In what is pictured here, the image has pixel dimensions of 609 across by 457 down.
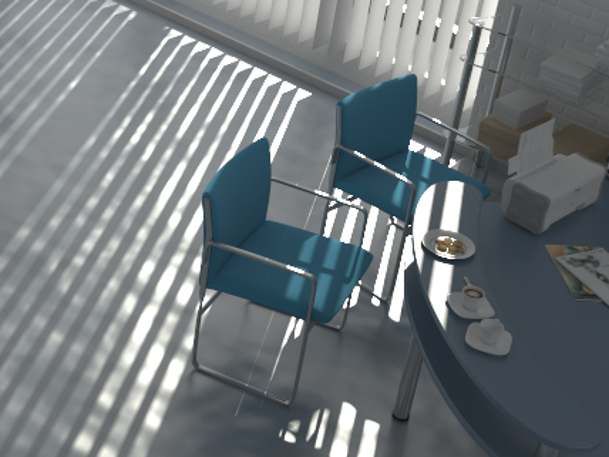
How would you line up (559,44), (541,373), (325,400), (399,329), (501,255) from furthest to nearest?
(559,44) → (399,329) → (325,400) → (501,255) → (541,373)

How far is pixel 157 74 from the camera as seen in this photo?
6459 millimetres

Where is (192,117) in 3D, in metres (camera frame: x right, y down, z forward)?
(-0.54, -0.54, 6.12)

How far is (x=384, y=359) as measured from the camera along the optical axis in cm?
471

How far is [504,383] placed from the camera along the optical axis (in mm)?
3198

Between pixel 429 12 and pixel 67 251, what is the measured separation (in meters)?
2.27

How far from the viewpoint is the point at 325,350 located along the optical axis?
4.70 meters

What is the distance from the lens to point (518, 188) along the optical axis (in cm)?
411

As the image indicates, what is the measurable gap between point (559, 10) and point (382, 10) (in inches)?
42.3

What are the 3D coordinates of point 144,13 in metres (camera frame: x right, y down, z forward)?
(-0.91, -1.22, 7.11)

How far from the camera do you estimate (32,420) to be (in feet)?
13.6

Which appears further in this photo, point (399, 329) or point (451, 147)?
point (451, 147)

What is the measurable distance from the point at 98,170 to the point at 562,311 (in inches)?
98.2

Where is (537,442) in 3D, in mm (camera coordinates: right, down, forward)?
(591, 542, 3248)

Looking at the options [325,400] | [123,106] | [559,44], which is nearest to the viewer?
[325,400]

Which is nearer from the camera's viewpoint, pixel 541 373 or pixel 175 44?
pixel 541 373

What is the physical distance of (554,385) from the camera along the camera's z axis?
127 inches

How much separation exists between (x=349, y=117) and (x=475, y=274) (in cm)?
146

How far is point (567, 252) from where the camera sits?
13.3 ft

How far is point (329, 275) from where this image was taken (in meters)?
4.39

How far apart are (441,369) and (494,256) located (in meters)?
0.65

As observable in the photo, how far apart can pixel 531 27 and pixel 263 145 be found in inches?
62.8

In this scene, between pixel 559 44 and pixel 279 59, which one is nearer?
pixel 559 44
